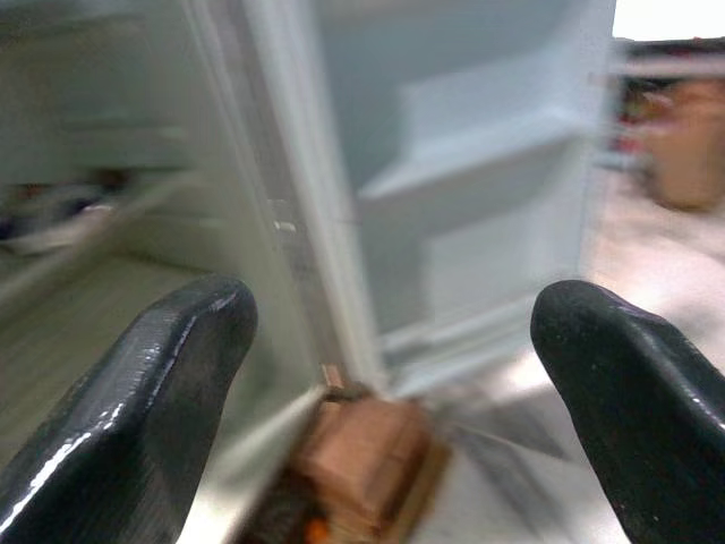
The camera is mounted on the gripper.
The range from the camera to the open fridge door @ (476,171) is 52.2 cm.
From the lens, the brown cardboard box @ (369,458) is about 72.9 cm away.
The image puts the spot at (220,373) at a depth of 8.4 cm.
Between the spot at (410,331) and the spot at (246,93), the nearer to the camera turns out to be the spot at (246,93).
Measured from the camera, the farther of the spot at (298,277) and the spot at (116,421) is the spot at (298,277).
The z-distance from the camera to the spot at (407,359) is 66.3 cm.
